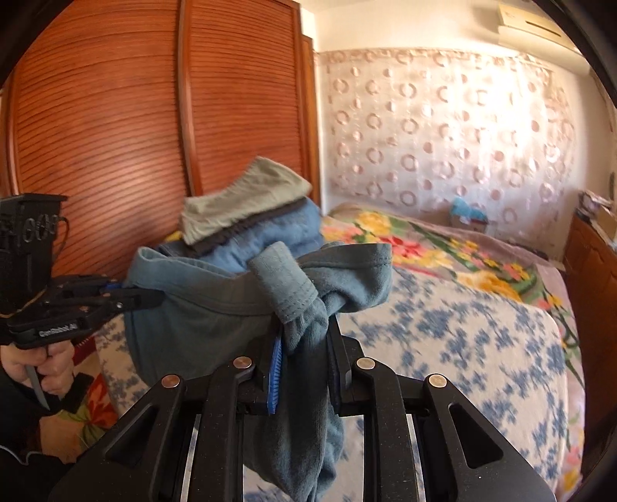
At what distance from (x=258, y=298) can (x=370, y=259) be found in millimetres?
64

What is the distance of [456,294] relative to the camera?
1.091 feet

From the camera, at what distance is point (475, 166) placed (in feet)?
4.62

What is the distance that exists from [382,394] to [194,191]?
0.93 metres

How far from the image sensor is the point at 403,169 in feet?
5.95

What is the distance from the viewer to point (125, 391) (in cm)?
20.4

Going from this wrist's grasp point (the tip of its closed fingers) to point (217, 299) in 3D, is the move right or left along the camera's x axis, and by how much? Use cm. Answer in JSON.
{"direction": "left", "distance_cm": 5.5}

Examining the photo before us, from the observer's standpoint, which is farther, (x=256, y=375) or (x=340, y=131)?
(x=340, y=131)

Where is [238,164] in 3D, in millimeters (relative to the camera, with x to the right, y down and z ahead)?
(-281, -401, 963)

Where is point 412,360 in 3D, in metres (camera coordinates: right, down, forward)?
(0.132, 0.124, 0.243)

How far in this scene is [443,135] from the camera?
1.46m

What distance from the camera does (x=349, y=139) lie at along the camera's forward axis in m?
1.99

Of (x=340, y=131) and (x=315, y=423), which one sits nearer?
(x=315, y=423)

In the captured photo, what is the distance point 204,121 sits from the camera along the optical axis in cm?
76.4

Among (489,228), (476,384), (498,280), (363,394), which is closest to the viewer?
(363,394)

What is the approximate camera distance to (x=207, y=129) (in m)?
0.79

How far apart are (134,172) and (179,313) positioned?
0.78 metres

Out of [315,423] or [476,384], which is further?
[476,384]

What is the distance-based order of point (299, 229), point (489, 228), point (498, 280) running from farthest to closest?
point (489, 228) → point (498, 280) → point (299, 229)

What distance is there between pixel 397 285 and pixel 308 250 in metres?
0.17

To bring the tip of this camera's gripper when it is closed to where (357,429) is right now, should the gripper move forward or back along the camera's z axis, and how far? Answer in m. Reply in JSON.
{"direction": "forward", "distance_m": 0.050}

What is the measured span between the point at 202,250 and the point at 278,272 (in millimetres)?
263

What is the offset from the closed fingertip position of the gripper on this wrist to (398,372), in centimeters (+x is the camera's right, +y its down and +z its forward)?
(10.9, 9.6, 10.2)

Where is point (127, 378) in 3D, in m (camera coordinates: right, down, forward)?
(-0.234, 0.164, 0.223)

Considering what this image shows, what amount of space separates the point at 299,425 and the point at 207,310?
0.09 metres

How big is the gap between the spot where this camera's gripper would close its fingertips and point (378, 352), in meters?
0.18

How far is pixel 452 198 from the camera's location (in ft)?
5.39
